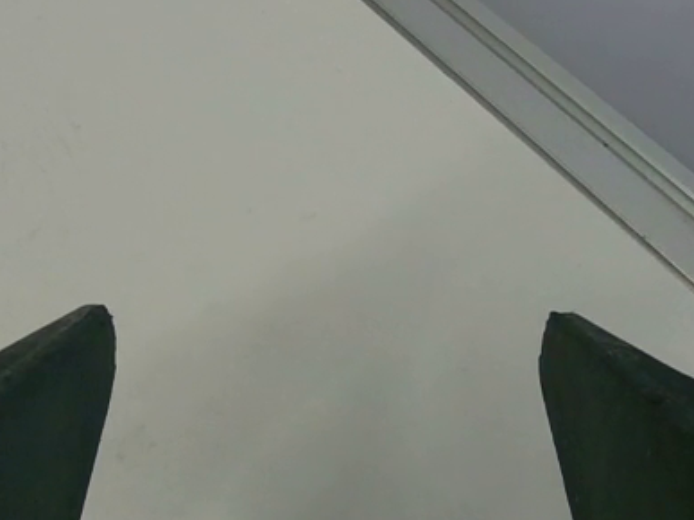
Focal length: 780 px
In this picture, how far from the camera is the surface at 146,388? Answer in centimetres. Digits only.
25.6
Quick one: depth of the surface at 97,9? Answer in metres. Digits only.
0.349
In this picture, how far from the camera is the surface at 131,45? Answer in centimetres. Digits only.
33.7
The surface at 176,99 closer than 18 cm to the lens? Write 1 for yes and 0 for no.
0
